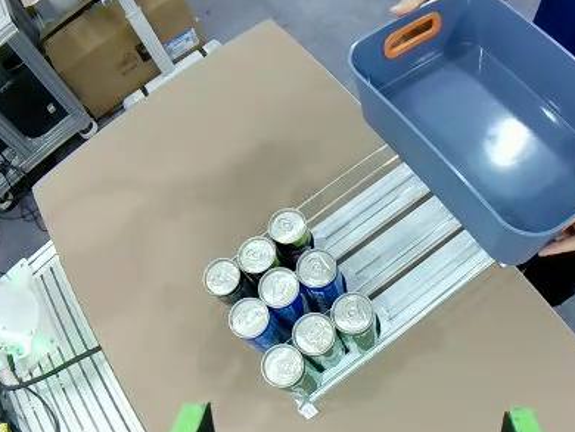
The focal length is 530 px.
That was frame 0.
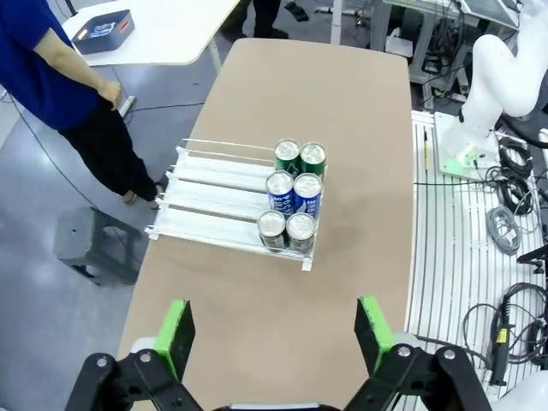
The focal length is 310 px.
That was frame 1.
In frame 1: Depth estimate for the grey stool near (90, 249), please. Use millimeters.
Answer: 1222
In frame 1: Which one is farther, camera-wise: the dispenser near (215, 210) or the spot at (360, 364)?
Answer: dispenser near (215, 210)
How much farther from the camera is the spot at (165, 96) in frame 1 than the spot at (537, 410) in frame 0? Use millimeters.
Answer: 1496
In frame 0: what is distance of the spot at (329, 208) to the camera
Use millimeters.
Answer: 841
